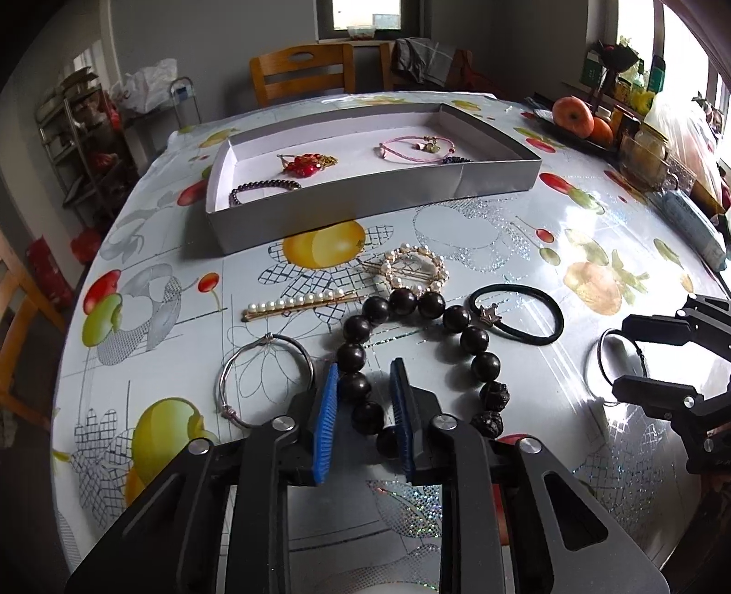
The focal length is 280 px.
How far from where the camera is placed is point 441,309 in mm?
141

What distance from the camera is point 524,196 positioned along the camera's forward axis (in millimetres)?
232

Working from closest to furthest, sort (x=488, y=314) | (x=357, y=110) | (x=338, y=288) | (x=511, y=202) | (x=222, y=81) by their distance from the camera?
(x=488, y=314) < (x=338, y=288) < (x=511, y=202) < (x=357, y=110) < (x=222, y=81)

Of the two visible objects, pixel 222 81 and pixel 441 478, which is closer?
pixel 441 478

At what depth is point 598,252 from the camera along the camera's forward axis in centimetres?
18.3

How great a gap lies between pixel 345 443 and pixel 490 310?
0.101 meters

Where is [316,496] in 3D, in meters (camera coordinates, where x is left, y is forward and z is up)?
(0.020, 0.095, -0.082)

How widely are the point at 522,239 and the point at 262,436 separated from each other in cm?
20.9

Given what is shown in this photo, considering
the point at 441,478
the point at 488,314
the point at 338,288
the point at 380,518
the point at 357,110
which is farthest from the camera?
the point at 357,110

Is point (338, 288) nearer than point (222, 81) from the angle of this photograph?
Yes

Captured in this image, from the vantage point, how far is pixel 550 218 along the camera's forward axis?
0.210 meters

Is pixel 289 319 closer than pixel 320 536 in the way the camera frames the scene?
No

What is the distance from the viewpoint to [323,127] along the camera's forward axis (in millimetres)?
302

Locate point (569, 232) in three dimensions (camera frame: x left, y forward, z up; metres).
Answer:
(-0.180, 0.199, 0.058)

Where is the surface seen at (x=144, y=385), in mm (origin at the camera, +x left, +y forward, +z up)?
(130, 123, -52)

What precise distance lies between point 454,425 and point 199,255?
8.00 inches

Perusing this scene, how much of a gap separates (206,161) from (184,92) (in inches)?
34.34

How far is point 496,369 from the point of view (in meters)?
0.117

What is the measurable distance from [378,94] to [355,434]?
2.064ft

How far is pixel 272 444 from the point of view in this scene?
0.067 metres

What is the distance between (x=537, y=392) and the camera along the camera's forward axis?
11.8 cm

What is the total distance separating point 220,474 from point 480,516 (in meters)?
0.066

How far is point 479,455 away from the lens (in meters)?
0.061
